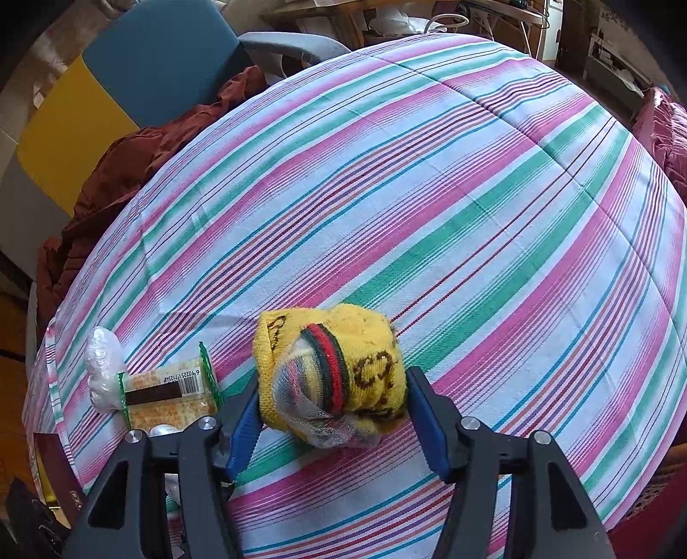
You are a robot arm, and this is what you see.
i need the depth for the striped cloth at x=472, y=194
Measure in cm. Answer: The camera is 14.0 centimeters from the striped cloth at x=472, y=194.
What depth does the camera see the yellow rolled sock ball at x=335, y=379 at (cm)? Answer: Depth: 8.4 centimeters.
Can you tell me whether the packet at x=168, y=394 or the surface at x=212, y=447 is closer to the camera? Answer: Should be the surface at x=212, y=447.
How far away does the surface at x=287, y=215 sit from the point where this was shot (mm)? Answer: The camera is 169 millimeters from the surface at x=287, y=215.
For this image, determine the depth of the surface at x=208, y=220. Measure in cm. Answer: About 18.8 centimeters.
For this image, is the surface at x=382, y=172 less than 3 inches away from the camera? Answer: no
